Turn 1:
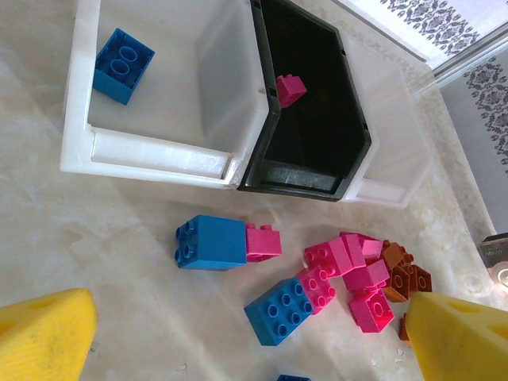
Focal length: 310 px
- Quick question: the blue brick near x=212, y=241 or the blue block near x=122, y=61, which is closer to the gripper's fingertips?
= blue brick
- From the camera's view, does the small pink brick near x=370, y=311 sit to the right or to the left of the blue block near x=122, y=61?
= right
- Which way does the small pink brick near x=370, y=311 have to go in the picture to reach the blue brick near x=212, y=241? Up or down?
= up
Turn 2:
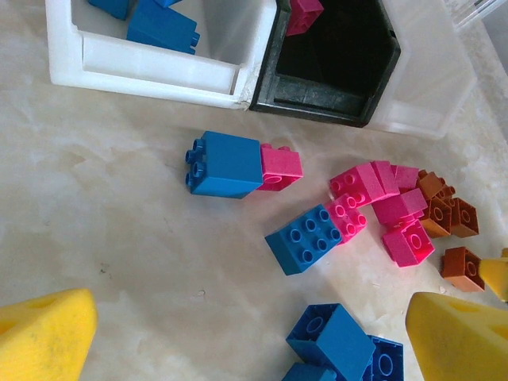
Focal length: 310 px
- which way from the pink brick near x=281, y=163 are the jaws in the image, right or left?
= left
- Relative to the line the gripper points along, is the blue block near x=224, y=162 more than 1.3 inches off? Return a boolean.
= false
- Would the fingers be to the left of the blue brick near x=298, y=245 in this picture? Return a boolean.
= true
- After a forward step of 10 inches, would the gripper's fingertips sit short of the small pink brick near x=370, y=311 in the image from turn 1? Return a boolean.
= false
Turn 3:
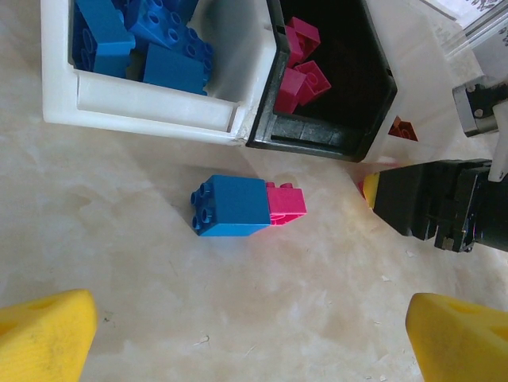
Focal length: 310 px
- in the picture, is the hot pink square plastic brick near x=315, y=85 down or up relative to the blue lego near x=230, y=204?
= up
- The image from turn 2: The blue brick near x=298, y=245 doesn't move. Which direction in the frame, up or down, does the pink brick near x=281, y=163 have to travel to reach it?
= down
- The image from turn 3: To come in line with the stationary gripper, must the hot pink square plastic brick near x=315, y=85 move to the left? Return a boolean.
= true
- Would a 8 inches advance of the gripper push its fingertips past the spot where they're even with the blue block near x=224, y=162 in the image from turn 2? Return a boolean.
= true
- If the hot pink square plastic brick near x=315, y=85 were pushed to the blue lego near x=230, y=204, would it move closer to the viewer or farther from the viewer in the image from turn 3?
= closer
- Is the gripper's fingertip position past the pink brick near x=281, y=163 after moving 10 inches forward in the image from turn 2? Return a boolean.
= true
